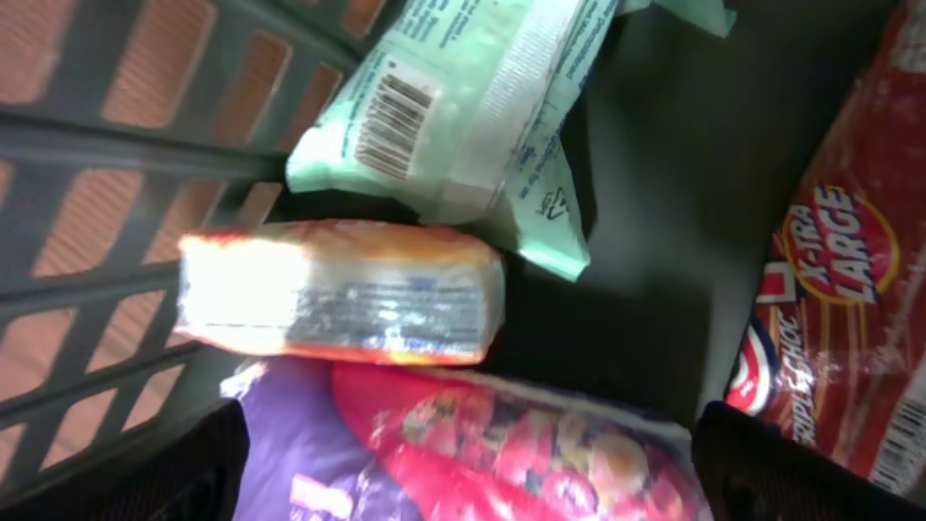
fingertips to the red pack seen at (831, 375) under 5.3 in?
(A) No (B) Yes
(B) Yes
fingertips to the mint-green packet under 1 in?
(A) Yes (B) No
(B) No
